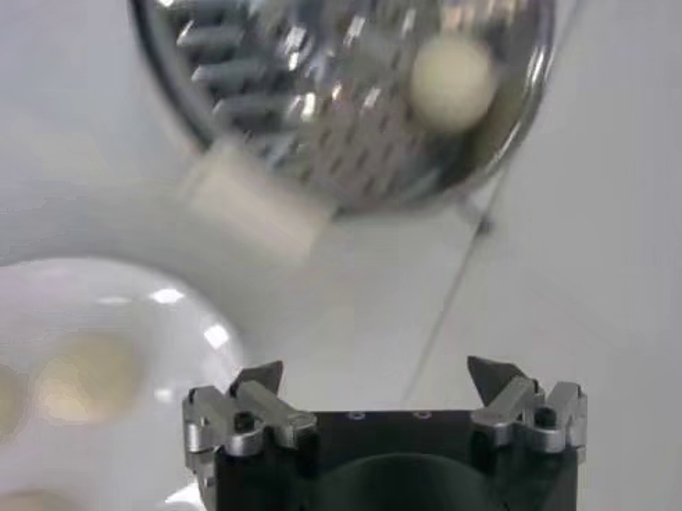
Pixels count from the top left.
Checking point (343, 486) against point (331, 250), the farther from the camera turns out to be point (331, 250).
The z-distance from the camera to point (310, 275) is 19.9 inches.
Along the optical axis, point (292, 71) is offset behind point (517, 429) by 7.3 inches.
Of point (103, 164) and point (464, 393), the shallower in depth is point (103, 164).
